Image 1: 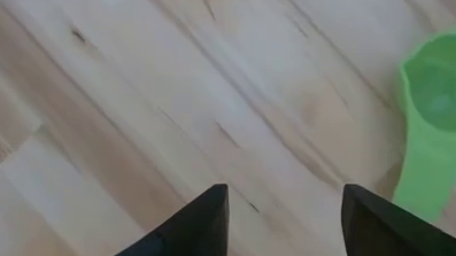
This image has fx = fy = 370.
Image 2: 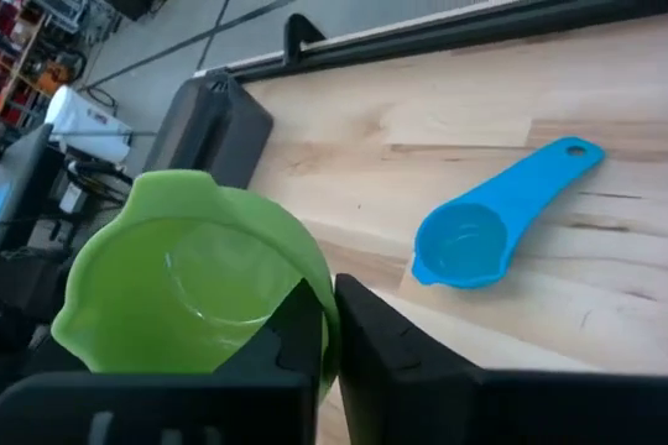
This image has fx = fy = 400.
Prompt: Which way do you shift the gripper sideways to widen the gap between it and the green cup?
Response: right

